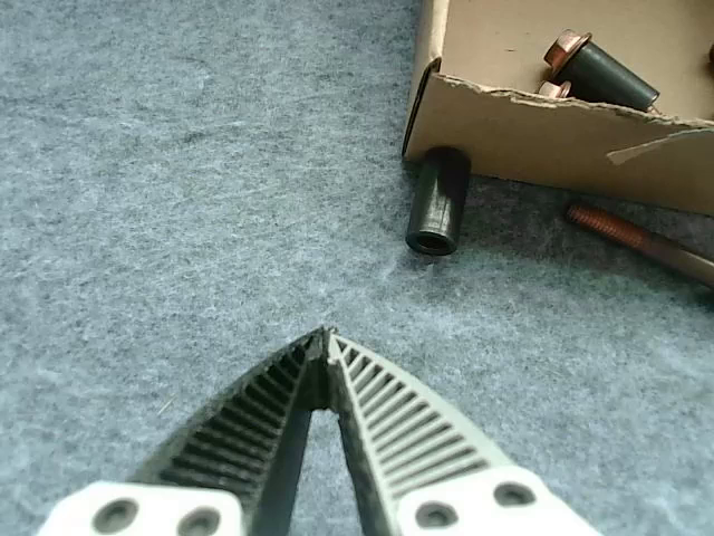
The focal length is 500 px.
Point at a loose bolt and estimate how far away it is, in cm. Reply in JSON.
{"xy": [636, 237], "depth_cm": 17.7}
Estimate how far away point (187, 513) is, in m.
0.072
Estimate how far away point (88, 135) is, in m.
0.188
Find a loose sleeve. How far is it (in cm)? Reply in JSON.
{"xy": [437, 202], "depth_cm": 16.9}
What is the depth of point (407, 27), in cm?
21.6
